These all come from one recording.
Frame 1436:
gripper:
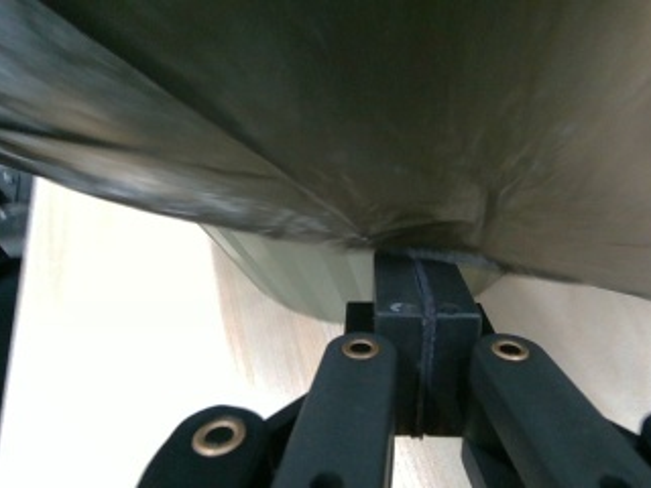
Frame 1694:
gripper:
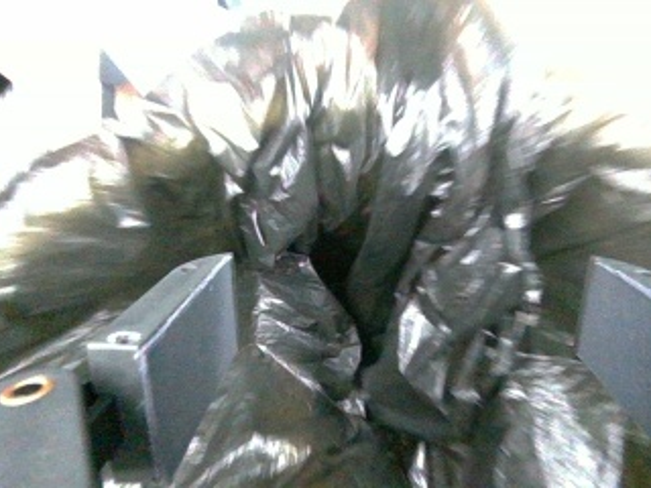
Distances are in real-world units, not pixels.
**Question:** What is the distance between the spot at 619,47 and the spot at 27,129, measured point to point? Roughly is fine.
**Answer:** 442 mm

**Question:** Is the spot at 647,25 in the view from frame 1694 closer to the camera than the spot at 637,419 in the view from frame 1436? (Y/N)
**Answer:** N

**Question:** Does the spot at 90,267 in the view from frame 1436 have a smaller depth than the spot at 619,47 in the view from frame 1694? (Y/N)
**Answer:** Y

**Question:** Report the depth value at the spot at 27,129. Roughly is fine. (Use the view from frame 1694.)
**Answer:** 331 mm

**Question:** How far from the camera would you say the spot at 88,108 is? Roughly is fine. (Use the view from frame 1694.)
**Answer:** 332 mm

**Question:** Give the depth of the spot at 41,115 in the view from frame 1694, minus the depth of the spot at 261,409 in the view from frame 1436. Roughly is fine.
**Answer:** 156 mm

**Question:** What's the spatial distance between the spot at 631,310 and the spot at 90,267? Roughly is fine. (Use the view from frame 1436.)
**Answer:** 254 mm

